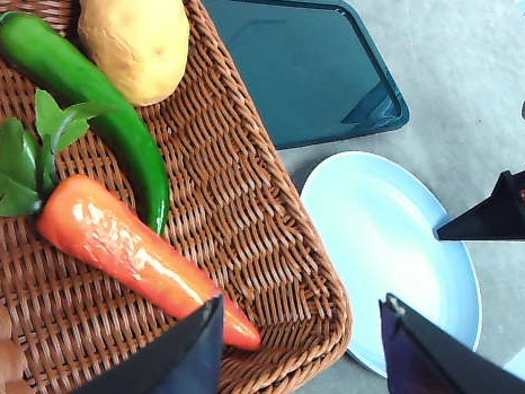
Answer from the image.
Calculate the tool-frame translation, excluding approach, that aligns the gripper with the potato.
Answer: Move the gripper 9.7 cm to the left and 6.9 cm up.
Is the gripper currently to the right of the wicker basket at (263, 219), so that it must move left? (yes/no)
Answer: yes
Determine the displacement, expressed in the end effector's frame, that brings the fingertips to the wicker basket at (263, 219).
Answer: The TCP reaches the wicker basket at (263, 219) after a tool-frame translation of 2.6 cm to the left, 5.0 cm down and 19.1 cm forward.
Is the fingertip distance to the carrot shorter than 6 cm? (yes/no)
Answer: no
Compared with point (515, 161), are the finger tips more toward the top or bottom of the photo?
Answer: The finger tips are nearer the bottom of the photo than point (515, 161).
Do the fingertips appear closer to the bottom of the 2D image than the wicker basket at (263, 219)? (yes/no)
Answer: Yes.
